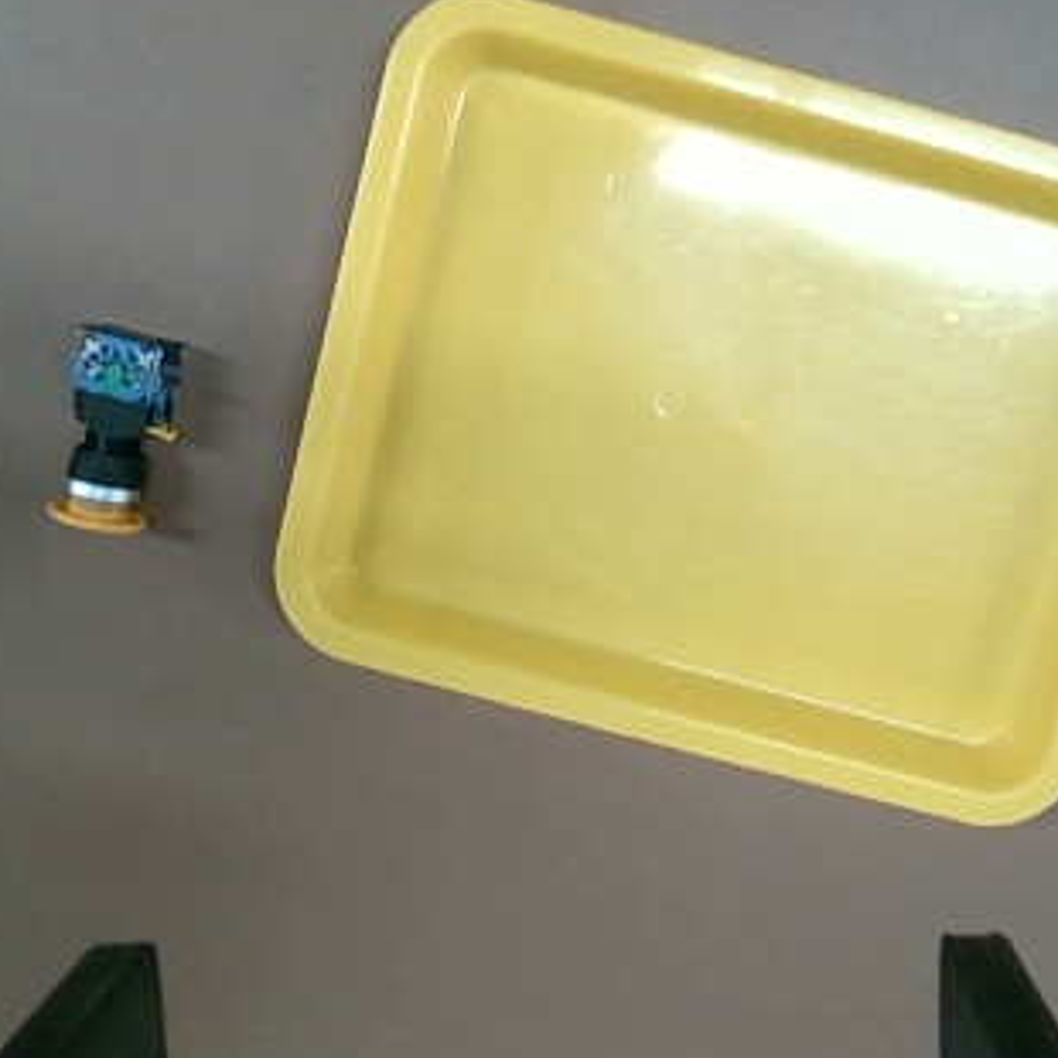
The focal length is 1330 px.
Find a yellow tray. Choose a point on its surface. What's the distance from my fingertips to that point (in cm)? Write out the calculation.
Where the fingertips would meet: pixel (552, 960), depth ≈ 16.4 cm
Yellow tray: pixel (755, 414), depth ≈ 53.3 cm
Forward = object depth - fingertip depth = 53.3 - 16.4 = 36.9 cm
Right of the fingertips ≈ 5.8 cm
Down from the fingertips ≈ -8.6 cm
Straight-line distance = √(forward² + right² + down²) = √(36.9² + 5.8² + (-8.6)²) = 38.3 cm
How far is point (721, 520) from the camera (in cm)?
54.1
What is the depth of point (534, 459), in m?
0.539
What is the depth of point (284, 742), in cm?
56.4
